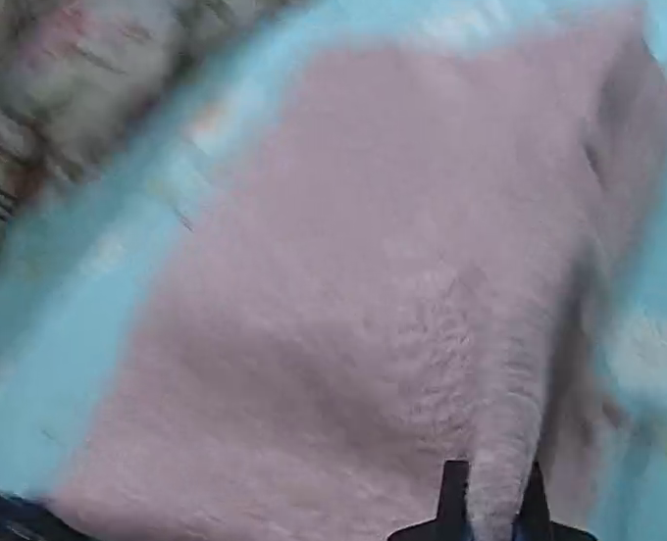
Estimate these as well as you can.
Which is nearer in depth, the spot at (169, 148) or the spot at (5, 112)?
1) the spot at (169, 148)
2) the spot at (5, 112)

1

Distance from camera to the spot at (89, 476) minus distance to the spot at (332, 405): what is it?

1.4 inches

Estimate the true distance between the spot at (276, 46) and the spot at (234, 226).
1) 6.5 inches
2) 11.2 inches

2

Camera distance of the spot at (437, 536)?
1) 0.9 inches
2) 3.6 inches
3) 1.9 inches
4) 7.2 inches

2

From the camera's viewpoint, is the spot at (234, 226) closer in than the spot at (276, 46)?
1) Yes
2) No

1

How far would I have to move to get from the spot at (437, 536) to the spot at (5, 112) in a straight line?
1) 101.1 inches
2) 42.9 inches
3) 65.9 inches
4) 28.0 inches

4

